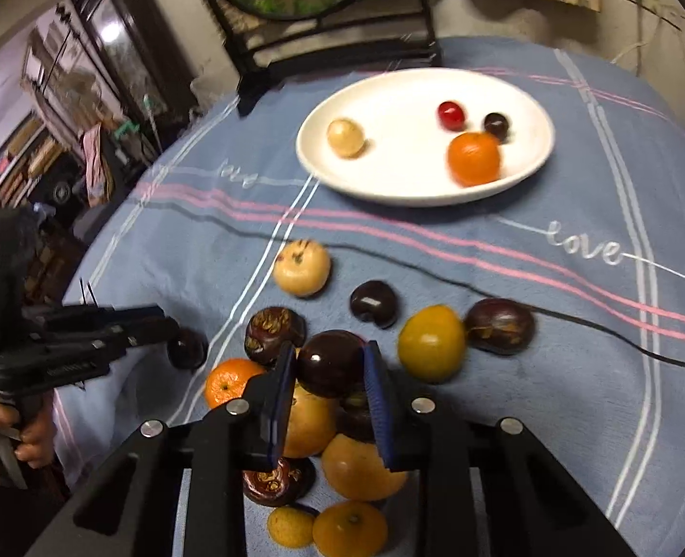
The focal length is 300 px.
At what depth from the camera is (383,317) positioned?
0.582ft

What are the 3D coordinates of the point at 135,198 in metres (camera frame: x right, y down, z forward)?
(-0.351, -0.136, 0.399)

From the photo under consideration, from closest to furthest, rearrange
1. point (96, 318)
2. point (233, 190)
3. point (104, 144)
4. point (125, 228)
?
point (96, 318) → point (233, 190) → point (125, 228) → point (104, 144)

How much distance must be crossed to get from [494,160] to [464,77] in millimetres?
186

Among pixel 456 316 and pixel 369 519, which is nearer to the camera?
pixel 369 519

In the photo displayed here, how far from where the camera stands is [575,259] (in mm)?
163

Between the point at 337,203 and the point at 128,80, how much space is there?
1.82 m

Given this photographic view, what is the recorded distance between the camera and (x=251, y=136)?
381 mm

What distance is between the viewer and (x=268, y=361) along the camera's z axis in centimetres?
18.2

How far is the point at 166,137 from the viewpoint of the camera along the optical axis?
1366mm

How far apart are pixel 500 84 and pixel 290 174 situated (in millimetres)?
268

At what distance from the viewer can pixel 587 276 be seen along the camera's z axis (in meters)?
0.15

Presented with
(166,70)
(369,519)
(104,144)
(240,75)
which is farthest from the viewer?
(104,144)

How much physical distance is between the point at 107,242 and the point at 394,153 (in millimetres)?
444

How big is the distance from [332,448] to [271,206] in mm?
227

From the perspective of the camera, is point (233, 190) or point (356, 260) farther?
point (233, 190)

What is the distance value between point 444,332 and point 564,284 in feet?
0.33

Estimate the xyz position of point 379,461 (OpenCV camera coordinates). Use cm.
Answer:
(1.8, 8.7, 12.0)

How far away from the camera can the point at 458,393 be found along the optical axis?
0.15 metres

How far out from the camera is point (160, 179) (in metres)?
0.40

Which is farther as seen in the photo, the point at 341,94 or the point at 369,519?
the point at 341,94

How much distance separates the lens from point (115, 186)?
1491 millimetres

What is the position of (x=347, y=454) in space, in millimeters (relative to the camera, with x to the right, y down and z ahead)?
(3, 86, 126)
